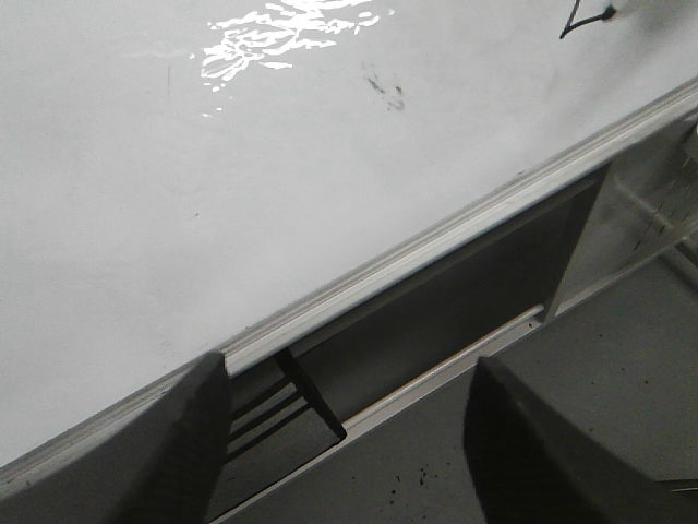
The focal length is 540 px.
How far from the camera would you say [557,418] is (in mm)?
87

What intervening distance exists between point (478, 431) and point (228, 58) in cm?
19.8

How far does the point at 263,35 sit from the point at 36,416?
0.691 ft

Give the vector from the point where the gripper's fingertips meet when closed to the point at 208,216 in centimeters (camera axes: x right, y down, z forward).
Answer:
(-6.8, -4.4, 14.4)

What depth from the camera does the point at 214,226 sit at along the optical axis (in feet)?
0.863

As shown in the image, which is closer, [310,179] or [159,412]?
[159,412]

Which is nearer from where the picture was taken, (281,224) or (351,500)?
(281,224)

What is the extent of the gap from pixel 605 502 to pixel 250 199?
0.221 m

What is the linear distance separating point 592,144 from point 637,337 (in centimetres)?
97.8

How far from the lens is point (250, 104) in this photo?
25.1 centimetres

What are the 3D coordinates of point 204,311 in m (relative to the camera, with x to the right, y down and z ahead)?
(-0.075, 0.037, 0.277)

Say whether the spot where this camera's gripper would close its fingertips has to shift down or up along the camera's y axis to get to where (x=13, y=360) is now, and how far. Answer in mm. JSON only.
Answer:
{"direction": "down", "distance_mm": 23}

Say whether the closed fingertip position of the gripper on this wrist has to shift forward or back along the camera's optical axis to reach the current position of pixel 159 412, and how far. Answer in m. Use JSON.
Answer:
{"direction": "back", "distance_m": 0.031}

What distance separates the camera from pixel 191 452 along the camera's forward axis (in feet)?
0.288

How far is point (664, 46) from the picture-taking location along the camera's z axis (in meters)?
0.315

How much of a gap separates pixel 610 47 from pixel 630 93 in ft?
0.105

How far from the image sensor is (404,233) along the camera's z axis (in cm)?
30.1

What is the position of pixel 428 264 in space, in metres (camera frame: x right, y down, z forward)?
(0.045, 0.014, 0.305)

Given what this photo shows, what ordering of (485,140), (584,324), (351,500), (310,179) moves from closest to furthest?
(310,179) → (485,140) → (351,500) → (584,324)

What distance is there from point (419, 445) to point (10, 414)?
36.16 inches

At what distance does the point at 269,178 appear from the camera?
265 millimetres

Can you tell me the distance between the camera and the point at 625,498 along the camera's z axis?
67 millimetres

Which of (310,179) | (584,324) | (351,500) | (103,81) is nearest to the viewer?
(103,81)

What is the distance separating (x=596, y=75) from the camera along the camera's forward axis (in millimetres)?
307

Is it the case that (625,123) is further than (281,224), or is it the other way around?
(625,123)

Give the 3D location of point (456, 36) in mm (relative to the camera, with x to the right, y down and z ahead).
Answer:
(54, -103, 275)

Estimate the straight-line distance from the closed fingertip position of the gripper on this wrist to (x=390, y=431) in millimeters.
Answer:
1038
